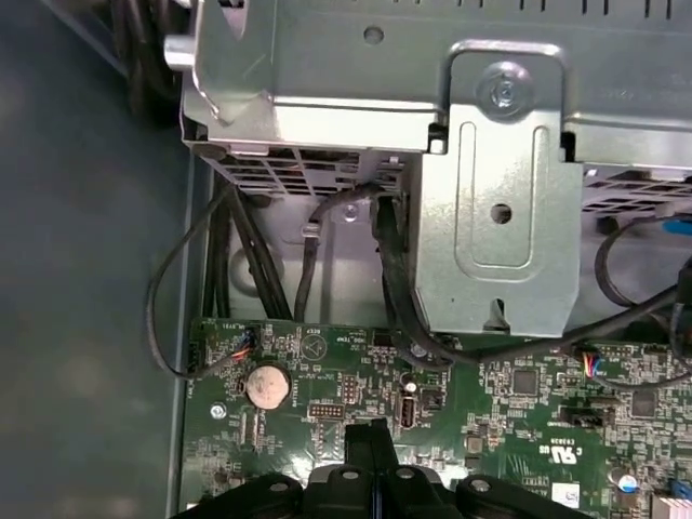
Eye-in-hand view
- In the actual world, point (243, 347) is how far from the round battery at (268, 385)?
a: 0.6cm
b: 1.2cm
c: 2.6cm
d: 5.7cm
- c: 2.6cm
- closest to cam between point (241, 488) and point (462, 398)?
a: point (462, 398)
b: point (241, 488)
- b: point (241, 488)
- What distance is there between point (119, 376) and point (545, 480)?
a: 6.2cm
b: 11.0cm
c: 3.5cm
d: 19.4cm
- d: 19.4cm
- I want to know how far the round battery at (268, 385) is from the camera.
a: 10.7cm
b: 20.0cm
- b: 20.0cm
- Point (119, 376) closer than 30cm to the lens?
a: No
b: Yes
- b: Yes
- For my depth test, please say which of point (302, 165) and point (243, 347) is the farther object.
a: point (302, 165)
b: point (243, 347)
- b: point (243, 347)
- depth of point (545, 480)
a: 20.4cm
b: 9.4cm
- a: 20.4cm
